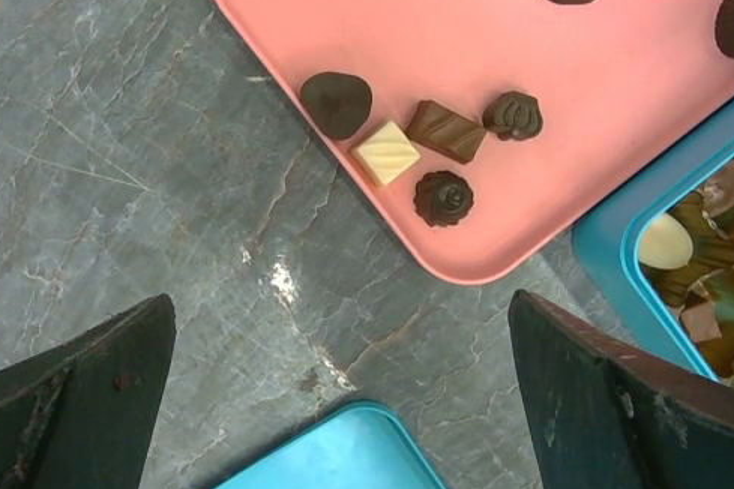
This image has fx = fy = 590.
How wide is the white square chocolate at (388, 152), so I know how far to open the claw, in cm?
Best guess: 2.5 centimeters.
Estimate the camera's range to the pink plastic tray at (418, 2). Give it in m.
Looks like 0.293 meters.
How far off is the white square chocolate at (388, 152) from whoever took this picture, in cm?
Around 28.4 centimeters.
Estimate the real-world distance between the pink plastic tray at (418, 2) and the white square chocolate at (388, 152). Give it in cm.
About 7.8 centimeters apart.
